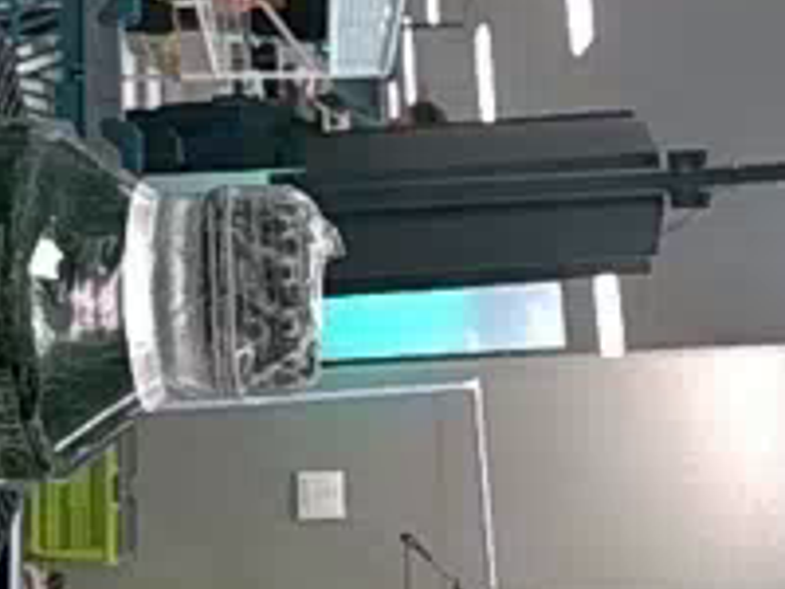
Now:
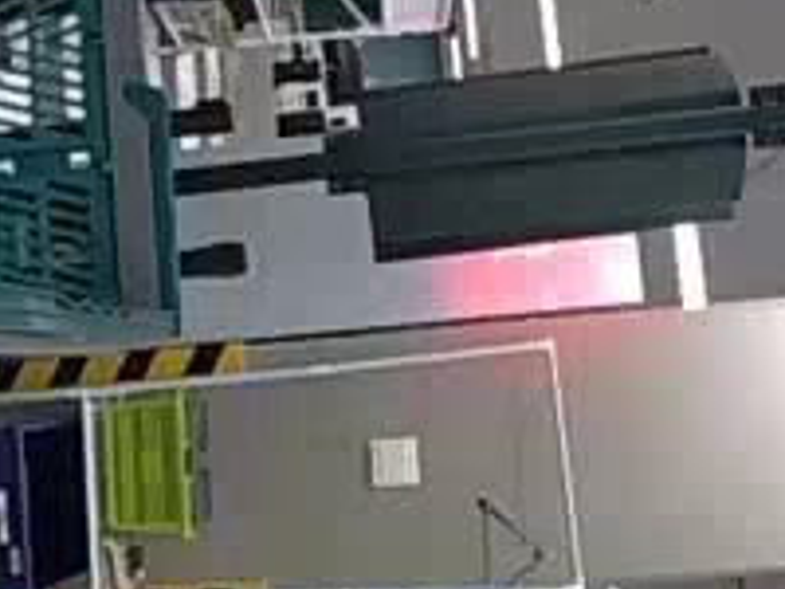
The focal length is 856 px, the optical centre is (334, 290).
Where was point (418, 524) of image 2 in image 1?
[341, 557]
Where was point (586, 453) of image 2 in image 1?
[505, 491]
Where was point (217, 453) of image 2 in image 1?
[145, 481]
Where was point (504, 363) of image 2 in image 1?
[431, 401]
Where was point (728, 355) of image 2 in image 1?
[638, 401]
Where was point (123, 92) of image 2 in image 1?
[100, 124]
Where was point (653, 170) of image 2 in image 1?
[577, 223]
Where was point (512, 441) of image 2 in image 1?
[435, 478]
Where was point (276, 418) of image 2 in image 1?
[205, 447]
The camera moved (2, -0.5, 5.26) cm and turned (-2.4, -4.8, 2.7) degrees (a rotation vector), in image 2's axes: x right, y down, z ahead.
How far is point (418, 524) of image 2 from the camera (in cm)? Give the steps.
Match in image 1: (341, 557)
Lens distortion: small
Corrected for the turn = (341, 557) rotated by (2.4, 4.8, -2.7) degrees = (424, 517)
Disparity in y = 517 - 524 = -7 px, too small to triangulate
Depth: about 221.1 cm
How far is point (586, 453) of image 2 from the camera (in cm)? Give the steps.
Match in image 1: (505, 491)
Lens distortion: small
Corrected for the turn = (505, 491) rotated by (2.4, 4.8, -2.7) degrees = (588, 447)
Disparity in y = 447 - 453 = -6 px, too small to triangulate
Depth: about 218.5 cm
